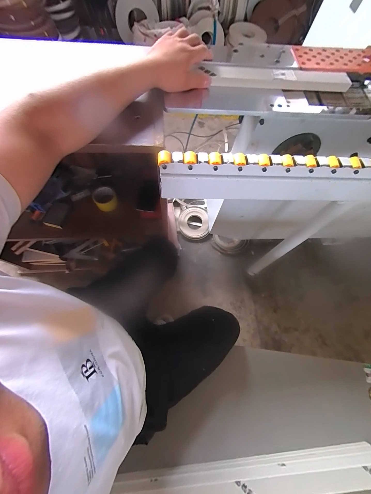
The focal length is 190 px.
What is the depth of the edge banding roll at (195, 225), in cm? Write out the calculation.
Edges: (194, 205), (194, 240)
Real size ~ 24.1 cm
Apparent size = 240 - 205 = 35 px
Distance from the camera = focal length * real size / apparent size = 190 * 24.1 / 35 = 130.8 cm
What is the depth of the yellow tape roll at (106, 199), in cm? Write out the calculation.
Edges: (104, 186), (104, 212)
Real size ~ 10.6 cm
Apparent size = 212 - 186 = 26 px
Distance from the camera = focal length * real size / apparent size = 190 * 10.6 / 26 = 77.5 cm
